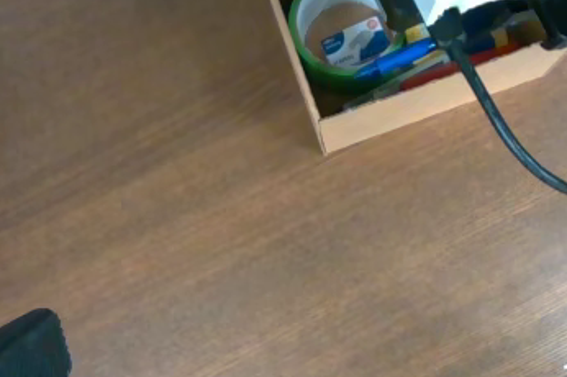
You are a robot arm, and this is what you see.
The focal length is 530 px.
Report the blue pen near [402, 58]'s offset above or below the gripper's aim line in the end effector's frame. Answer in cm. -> You'd move 3.8 cm down.
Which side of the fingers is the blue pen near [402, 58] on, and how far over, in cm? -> Looks like 4.9 cm right.
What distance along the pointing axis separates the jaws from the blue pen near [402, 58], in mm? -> 296 mm.
